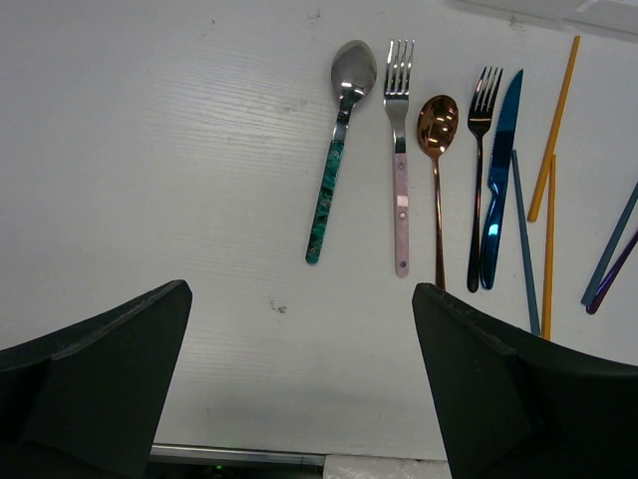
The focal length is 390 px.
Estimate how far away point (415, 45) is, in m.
0.365
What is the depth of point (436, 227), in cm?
37.5
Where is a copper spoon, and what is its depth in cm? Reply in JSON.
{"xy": [435, 155], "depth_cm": 36.7}
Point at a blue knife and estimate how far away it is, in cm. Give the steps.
Location: (498, 180)
Opposite edges: (483, 286), (512, 80)
Span in pixels = sqrt((512 - 483)**2 + (286 - 80)**2) = 208 px
Real span ~ 20.2 cm
Distance from the camera = focal length * real span / span in pixels = 390 * 20.2 / 208 = 37.9 cm
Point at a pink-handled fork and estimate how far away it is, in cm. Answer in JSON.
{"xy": [400, 160], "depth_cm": 36.3}
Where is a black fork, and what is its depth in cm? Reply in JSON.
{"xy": [480, 170], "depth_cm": 37.4}
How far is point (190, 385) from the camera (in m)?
0.362
